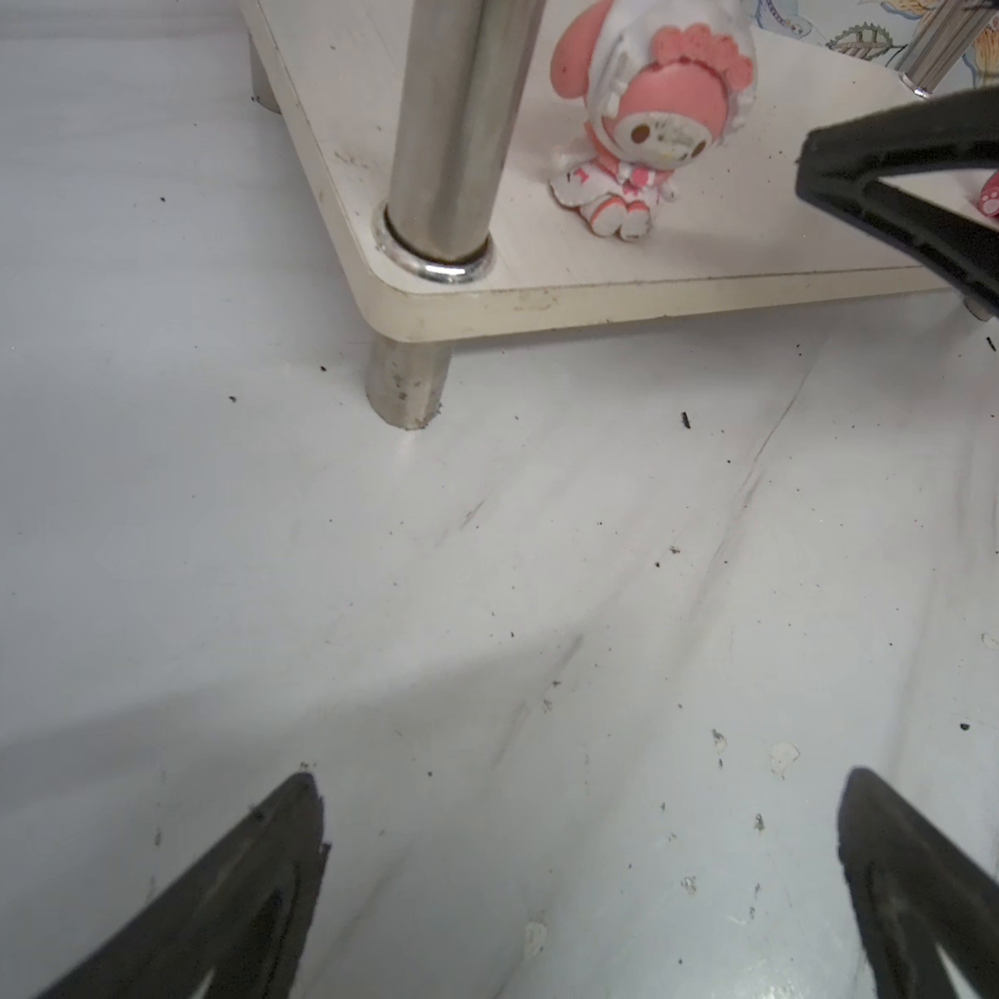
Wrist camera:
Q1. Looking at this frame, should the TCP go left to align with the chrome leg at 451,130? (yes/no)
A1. Yes

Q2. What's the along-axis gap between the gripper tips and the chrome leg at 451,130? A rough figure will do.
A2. 7 cm

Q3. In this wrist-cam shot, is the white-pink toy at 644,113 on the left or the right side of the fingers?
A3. Right

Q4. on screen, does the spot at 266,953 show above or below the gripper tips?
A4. Below

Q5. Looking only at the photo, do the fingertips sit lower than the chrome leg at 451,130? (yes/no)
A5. Yes

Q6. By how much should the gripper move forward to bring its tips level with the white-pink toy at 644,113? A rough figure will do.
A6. 11 cm

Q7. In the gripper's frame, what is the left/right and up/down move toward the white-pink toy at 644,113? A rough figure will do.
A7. Right 2 cm, up 10 cm

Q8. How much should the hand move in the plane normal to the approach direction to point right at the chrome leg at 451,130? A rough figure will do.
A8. Left 3 cm, up 10 cm

